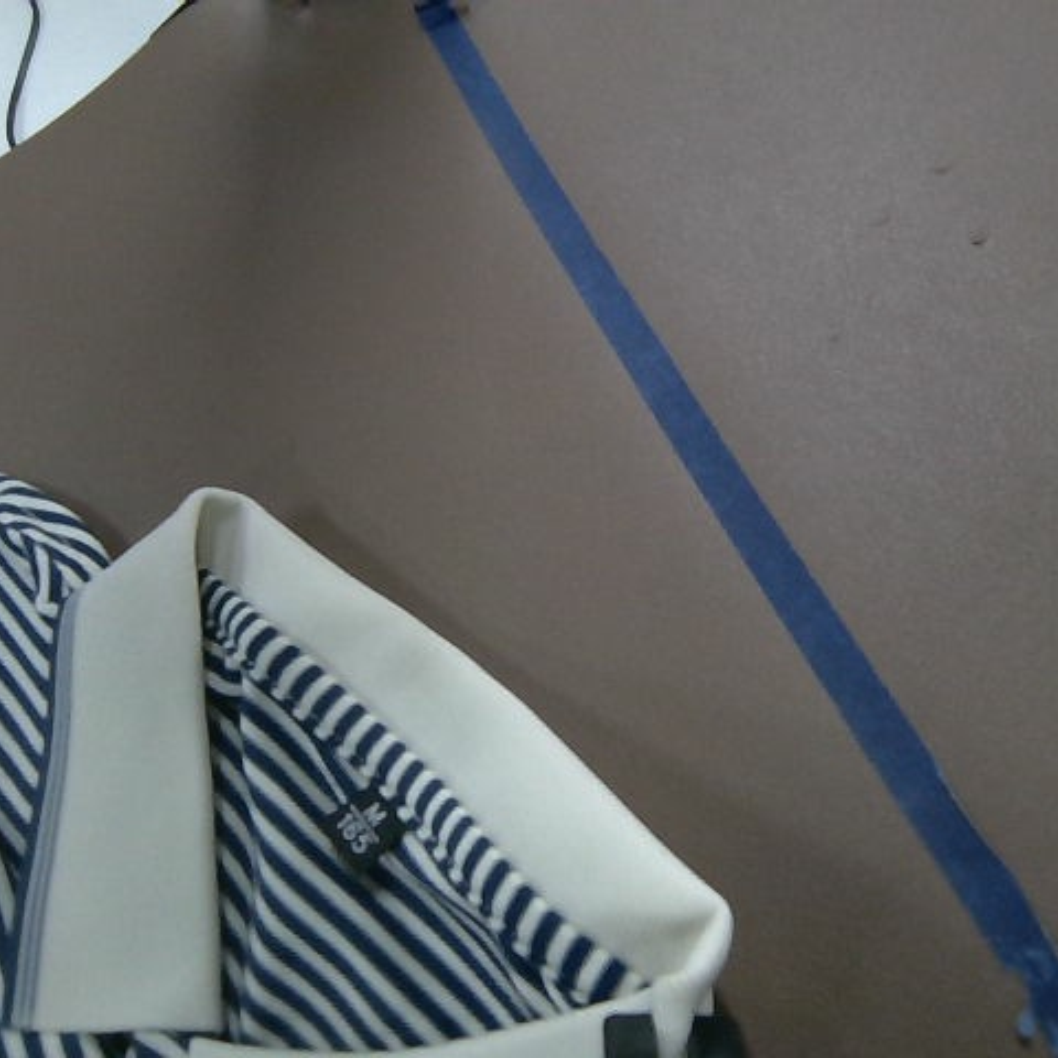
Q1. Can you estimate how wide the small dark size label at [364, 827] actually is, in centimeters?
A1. The small dark size label at [364, 827]: about 1.4 cm.

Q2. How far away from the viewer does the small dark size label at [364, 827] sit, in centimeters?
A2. It's 19.9 cm away.

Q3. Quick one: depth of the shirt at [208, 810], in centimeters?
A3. Around 20.9 cm.

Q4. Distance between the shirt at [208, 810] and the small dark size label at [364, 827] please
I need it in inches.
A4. 1.4 in

